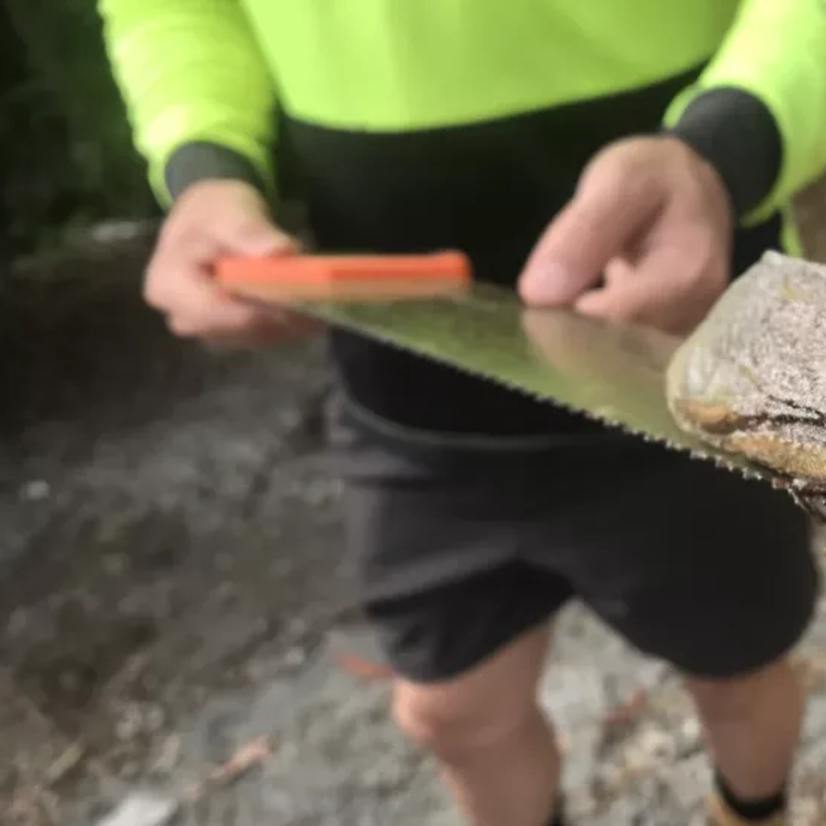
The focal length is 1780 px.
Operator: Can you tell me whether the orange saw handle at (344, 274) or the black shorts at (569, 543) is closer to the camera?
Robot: The orange saw handle.
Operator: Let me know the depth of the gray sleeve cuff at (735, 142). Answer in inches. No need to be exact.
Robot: 45 in.
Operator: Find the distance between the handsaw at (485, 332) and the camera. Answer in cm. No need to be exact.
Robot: 105 cm.
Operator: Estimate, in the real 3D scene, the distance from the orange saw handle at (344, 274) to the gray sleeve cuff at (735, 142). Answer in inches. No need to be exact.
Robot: 10 in.
